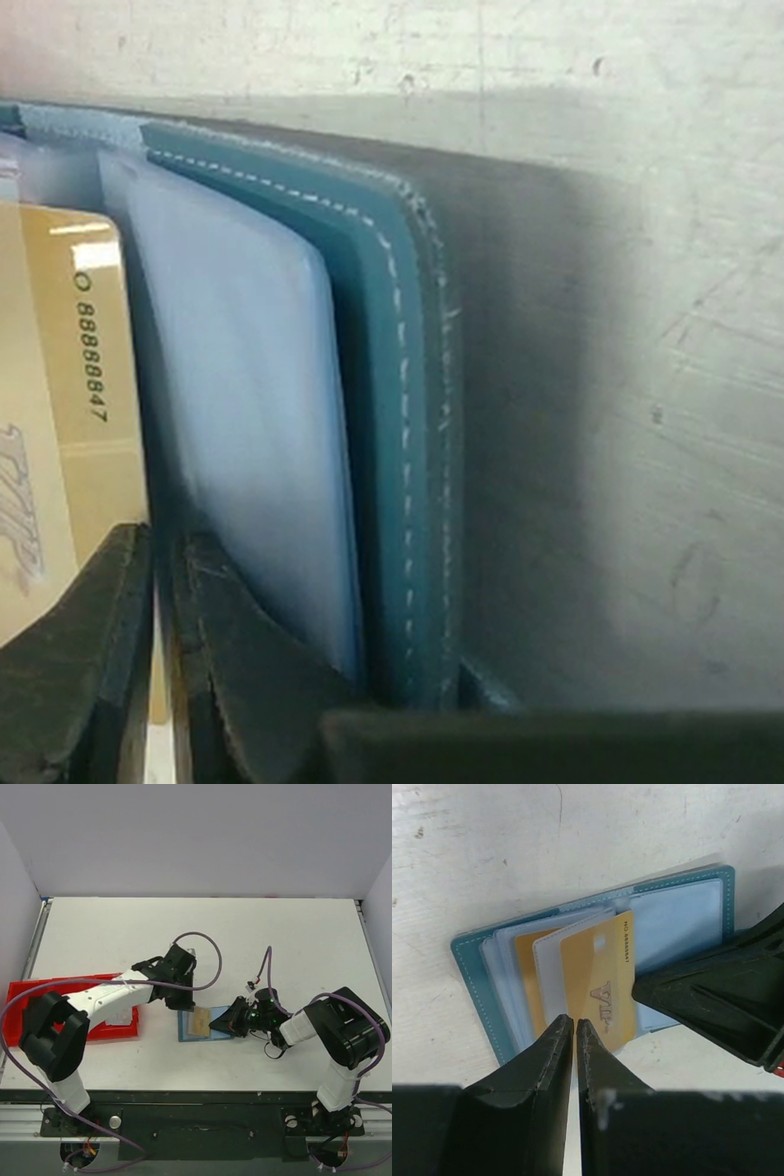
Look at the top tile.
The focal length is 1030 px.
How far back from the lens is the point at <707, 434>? Around 79 mm
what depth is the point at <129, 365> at Around 131 mm
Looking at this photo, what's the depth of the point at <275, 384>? Around 104 mm
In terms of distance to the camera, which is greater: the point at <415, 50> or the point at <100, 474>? The point at <100, 474>
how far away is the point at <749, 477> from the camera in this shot Around 77 mm
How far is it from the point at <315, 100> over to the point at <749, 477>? Around 53 mm
